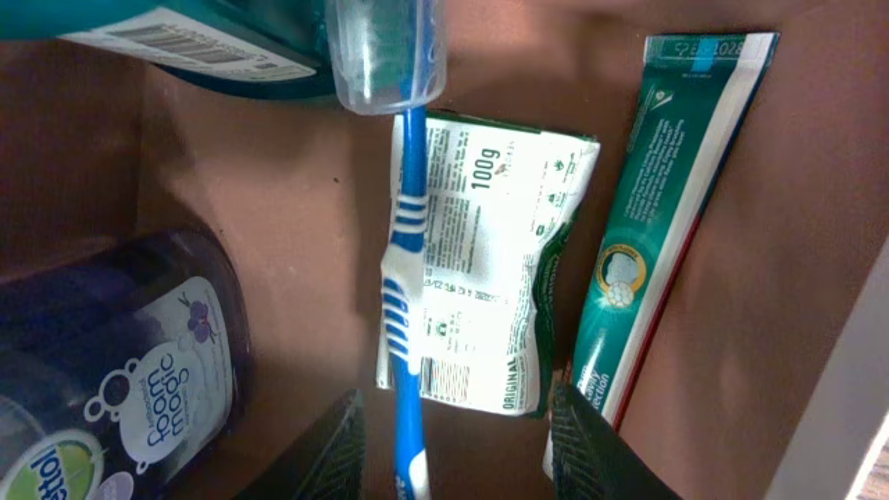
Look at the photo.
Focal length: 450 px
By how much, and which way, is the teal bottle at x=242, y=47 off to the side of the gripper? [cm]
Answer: 3.7 cm left
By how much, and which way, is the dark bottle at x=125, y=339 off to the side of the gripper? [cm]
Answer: 8.3 cm left
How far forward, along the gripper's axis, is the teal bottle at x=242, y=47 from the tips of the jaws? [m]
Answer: 0.019 m
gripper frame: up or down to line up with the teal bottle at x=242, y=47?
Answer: up
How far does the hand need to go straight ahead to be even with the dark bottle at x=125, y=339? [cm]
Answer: 2.5 cm
